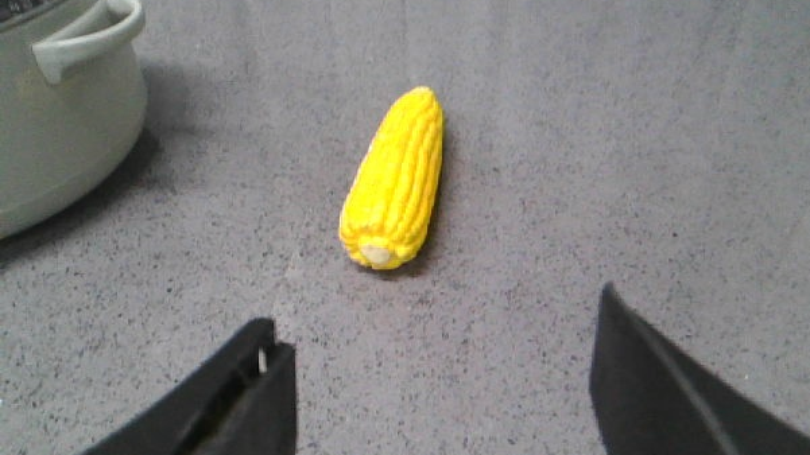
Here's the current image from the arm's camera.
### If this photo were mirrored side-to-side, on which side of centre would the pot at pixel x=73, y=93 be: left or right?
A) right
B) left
A

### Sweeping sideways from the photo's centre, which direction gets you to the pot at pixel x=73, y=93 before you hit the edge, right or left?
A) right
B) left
B

